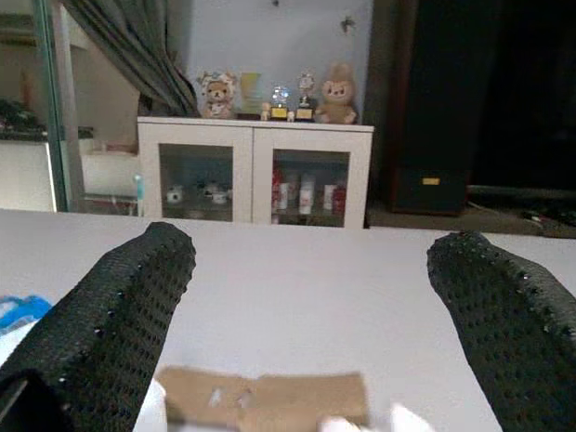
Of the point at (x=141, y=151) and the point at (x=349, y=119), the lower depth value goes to the point at (x=141, y=151).
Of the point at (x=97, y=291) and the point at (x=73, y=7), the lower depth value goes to the point at (x=97, y=291).
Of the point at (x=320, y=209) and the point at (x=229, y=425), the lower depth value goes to the point at (x=229, y=425).
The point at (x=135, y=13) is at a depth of 1.322 m.
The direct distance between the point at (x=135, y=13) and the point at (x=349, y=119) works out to 0.850 m.
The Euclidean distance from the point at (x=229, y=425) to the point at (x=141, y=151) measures 1.045 m.
